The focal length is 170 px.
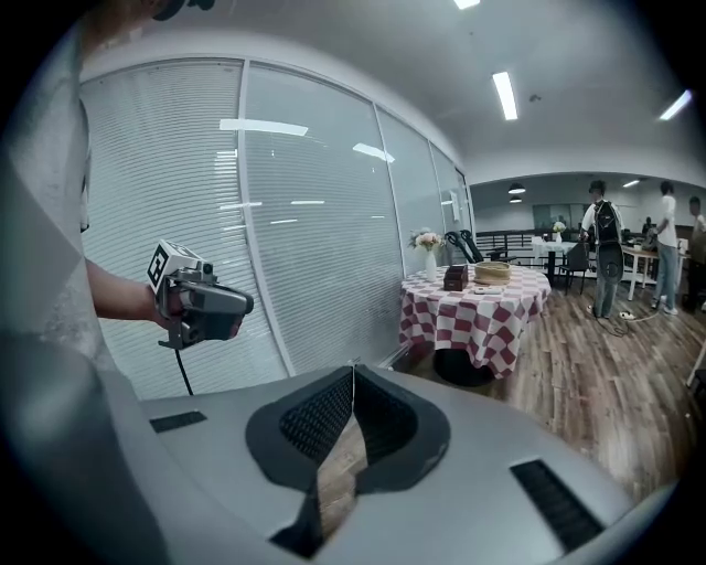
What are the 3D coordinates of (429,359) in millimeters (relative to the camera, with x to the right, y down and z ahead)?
(702, 695, 1395)

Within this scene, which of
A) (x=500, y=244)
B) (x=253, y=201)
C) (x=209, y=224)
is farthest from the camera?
(x=500, y=244)

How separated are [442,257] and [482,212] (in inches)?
134.57

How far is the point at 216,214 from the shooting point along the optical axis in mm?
568

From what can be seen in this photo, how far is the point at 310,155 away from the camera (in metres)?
0.818

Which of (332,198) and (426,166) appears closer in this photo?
(332,198)

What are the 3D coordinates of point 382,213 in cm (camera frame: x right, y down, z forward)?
(22.0, -55.2, 123.2)

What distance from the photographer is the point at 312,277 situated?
2.937 ft

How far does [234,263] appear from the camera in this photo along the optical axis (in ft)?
2.099

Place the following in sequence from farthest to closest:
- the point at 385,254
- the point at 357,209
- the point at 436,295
the point at 385,254
the point at 357,209
the point at 436,295

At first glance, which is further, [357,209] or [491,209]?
[491,209]

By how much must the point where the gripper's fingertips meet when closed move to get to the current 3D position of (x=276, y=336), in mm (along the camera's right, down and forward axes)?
(-381, 206, 665)

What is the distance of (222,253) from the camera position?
1.983 ft

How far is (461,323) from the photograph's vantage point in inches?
28.55

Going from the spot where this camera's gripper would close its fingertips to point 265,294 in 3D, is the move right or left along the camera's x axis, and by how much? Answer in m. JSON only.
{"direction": "left", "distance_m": 0.413}

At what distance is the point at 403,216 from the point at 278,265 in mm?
1141

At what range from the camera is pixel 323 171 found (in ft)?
2.907

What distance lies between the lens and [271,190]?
714mm

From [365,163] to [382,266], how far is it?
79.7cm

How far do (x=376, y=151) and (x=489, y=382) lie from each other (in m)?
1.990

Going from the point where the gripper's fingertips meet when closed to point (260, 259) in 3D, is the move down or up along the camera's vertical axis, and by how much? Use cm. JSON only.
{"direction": "up", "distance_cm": 16.7}

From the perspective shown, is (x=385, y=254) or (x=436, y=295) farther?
(x=385, y=254)

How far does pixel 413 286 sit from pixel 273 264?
0.858m

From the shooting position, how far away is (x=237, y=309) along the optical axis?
188 mm

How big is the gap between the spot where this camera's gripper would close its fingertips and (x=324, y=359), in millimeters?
980

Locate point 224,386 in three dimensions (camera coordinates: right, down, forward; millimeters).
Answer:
(-612, 485, 596)

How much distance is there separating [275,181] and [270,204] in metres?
0.131
